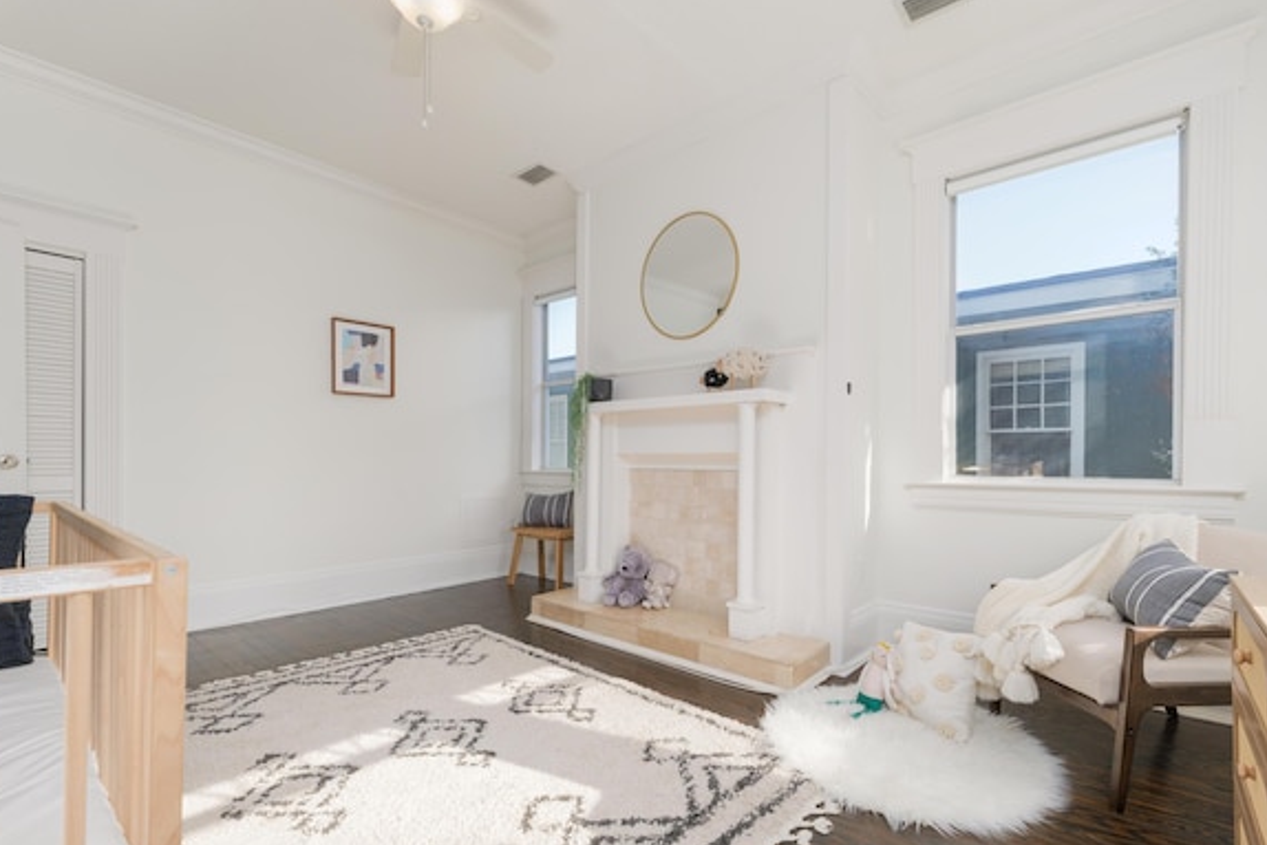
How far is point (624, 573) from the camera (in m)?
3.516
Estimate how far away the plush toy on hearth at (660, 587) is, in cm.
349.2
